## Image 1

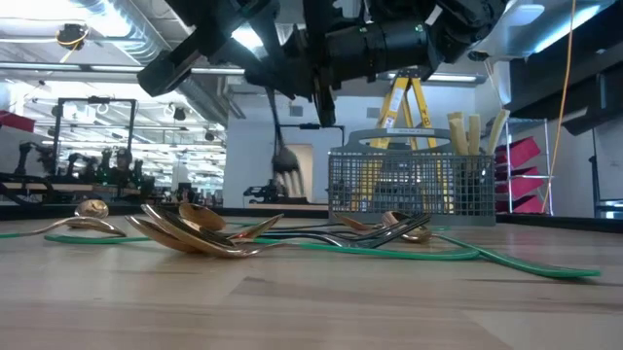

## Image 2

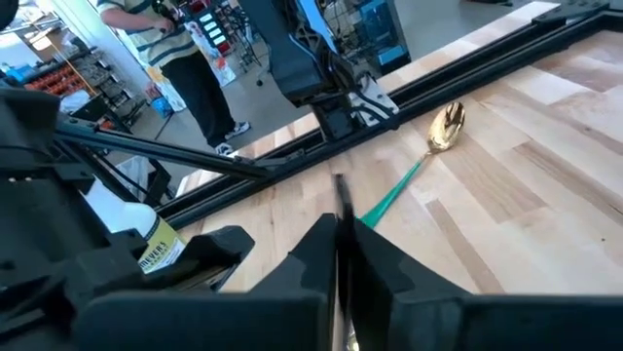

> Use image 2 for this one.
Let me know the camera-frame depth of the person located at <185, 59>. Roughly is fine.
about 1.96 m
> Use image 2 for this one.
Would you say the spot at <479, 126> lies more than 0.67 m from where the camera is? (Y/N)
N
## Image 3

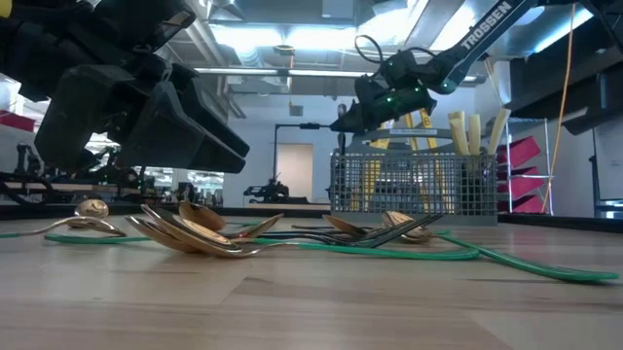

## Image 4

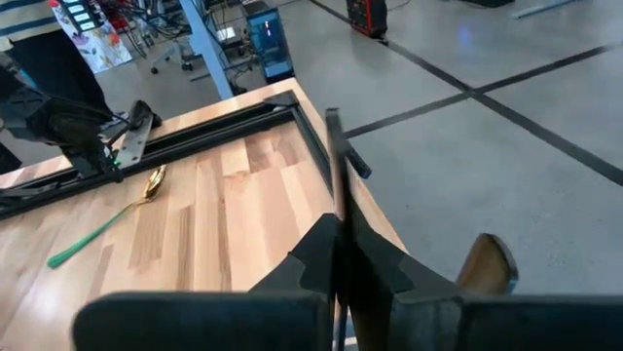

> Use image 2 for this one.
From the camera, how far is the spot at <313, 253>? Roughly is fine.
about 0.08 m
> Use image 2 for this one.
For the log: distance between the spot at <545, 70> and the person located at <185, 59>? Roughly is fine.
about 1.98 m
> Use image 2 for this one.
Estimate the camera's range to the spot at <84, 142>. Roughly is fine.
about 0.40 m
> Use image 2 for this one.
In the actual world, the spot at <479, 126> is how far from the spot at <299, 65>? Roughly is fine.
about 0.23 m
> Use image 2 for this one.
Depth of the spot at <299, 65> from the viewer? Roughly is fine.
about 0.39 m
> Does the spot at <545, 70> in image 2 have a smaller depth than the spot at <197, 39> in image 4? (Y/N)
Y
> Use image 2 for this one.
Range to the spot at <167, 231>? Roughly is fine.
about 0.34 m
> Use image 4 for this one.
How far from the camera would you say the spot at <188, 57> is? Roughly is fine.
about 3.19 m
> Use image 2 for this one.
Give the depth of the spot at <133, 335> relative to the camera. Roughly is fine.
about 0.03 m
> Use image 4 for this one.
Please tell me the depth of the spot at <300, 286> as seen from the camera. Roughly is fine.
about 0.06 m
